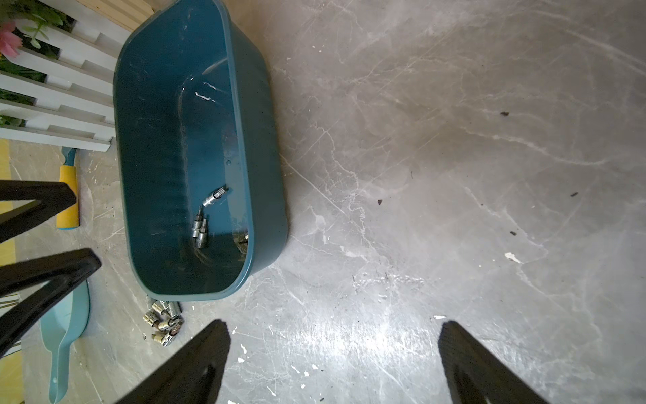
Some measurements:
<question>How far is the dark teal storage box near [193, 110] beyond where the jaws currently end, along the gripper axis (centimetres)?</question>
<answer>23.7</answer>
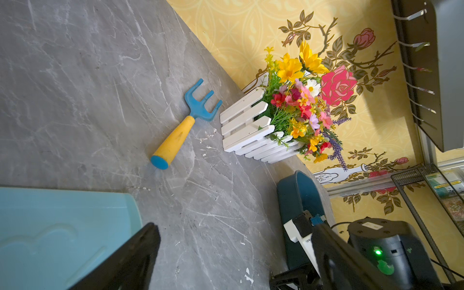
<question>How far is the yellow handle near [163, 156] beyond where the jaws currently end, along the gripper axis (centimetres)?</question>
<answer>11.9</answer>
